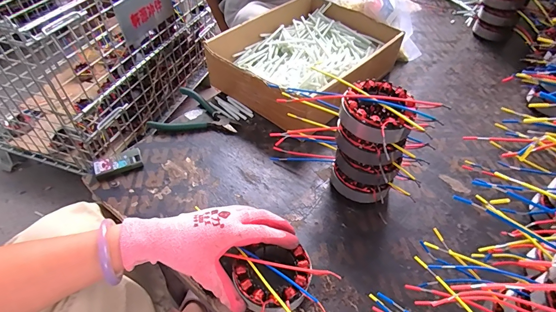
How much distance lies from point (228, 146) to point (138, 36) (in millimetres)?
678

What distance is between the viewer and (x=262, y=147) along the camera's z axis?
1.781ft

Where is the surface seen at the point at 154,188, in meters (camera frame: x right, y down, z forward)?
(-0.178, 0.047, 0.477)

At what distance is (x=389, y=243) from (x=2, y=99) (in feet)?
4.248

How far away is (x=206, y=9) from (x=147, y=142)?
92.3 cm

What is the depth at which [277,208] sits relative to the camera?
459mm

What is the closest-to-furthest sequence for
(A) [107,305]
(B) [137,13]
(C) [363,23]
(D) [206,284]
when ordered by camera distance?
1. (D) [206,284]
2. (A) [107,305]
3. (C) [363,23]
4. (B) [137,13]

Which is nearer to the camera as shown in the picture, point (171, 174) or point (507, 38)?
point (171, 174)

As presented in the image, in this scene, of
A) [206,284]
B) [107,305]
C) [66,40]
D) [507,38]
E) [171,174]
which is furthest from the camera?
[66,40]

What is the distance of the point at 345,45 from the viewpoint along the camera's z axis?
2.164ft

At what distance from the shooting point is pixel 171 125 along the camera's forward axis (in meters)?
0.559

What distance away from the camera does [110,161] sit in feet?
1.613

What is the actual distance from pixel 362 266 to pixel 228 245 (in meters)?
0.172

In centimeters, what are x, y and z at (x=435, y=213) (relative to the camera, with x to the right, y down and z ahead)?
(22.1, 8.1, 46.3)

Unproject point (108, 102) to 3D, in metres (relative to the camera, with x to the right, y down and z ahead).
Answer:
(-0.528, -0.166, 1.030)

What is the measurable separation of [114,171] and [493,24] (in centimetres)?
87.0

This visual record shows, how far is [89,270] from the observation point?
0.330 metres

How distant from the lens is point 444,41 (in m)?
0.800

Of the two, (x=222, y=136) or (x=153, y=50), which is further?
(x=153, y=50)

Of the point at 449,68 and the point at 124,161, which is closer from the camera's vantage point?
the point at 124,161

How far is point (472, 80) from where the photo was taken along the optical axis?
2.263 feet

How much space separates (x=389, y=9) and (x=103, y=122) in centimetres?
85.3

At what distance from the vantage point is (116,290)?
39.4cm
